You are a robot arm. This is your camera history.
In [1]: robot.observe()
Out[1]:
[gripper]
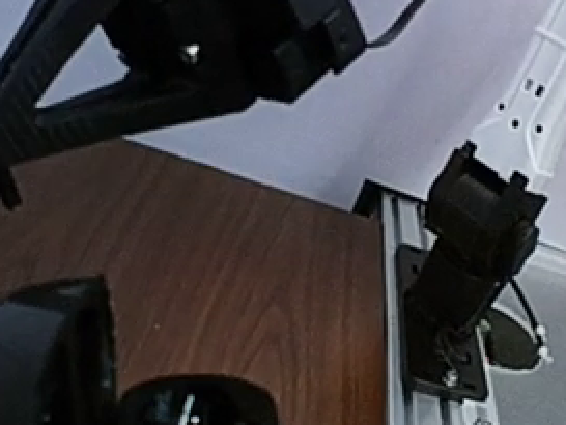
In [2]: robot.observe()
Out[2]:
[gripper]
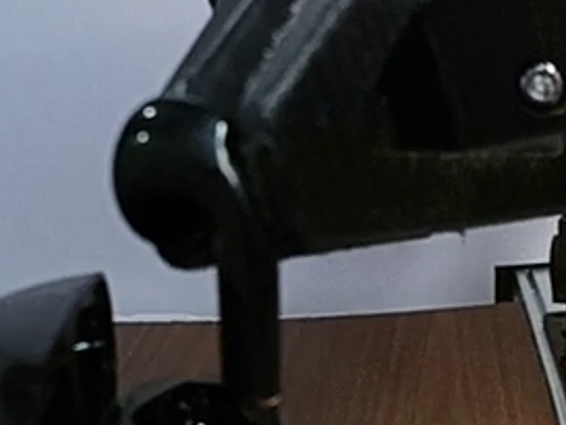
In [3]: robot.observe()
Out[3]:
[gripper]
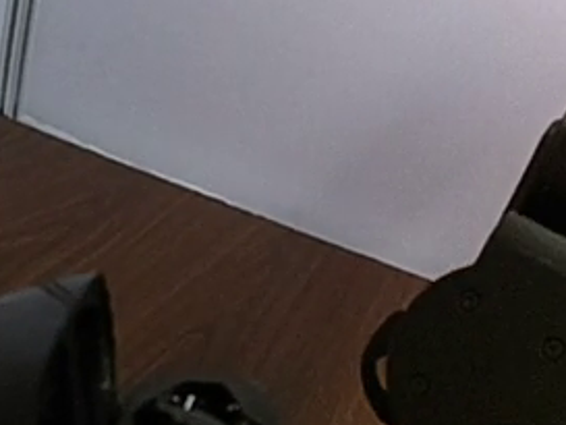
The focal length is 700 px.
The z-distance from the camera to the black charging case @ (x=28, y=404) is 71 millimeters.
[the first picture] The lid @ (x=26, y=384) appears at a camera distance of 67 millimeters.
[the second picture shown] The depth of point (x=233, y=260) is 70 millimeters.
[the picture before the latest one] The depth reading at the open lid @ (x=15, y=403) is 61 millimeters.
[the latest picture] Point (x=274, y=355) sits 560 millimeters from the camera.
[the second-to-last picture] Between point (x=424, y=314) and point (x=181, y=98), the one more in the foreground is point (x=181, y=98).
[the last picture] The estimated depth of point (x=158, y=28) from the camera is 829 millimeters.
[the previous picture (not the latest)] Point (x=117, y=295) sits 835 millimeters from the camera.
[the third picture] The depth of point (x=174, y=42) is 828 millimeters.
